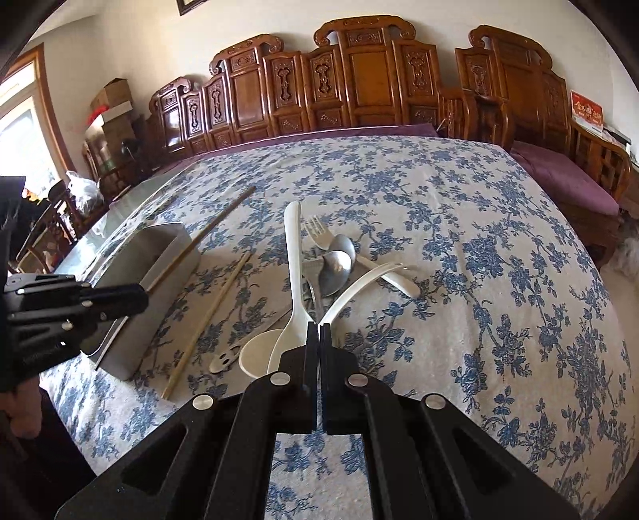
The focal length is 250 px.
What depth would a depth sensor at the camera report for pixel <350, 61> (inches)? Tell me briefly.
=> Looks like 35.3 in.
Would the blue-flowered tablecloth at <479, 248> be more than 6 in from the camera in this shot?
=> Yes.
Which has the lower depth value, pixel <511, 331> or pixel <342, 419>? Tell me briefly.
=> It looks like pixel <342, 419> is nearer.
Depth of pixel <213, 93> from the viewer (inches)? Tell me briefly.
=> 46.2 in, roughly.
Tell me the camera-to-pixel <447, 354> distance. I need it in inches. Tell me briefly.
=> I'd say 6.4 in.
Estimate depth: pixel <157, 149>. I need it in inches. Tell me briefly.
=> 59.9 in, roughly.
